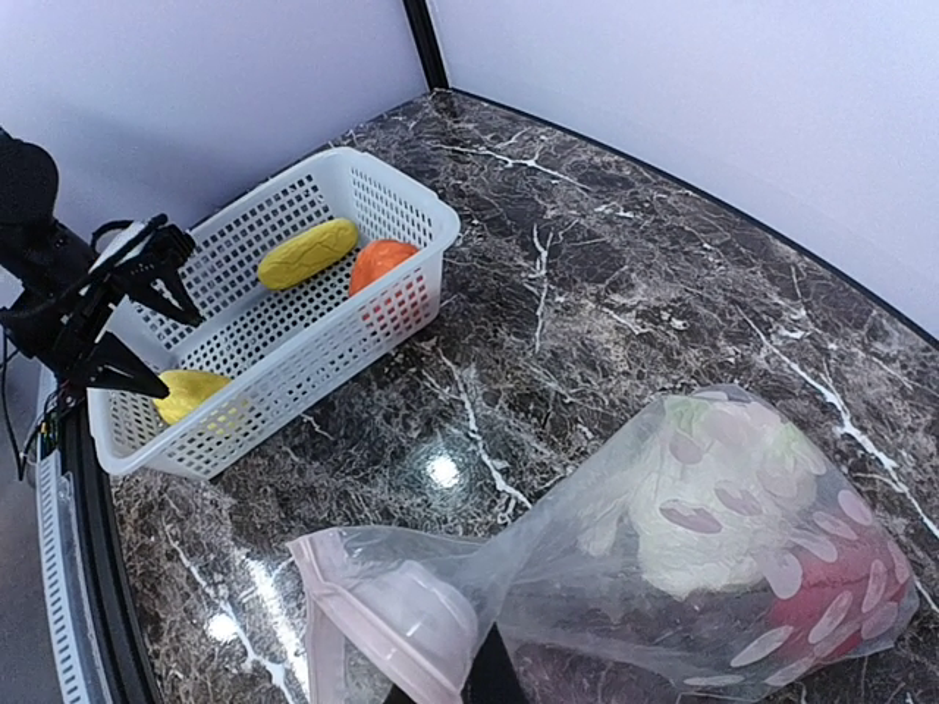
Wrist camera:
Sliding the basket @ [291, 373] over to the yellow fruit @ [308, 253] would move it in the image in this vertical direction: up.
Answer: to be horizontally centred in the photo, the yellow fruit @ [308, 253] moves right.
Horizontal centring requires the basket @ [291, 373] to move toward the right.
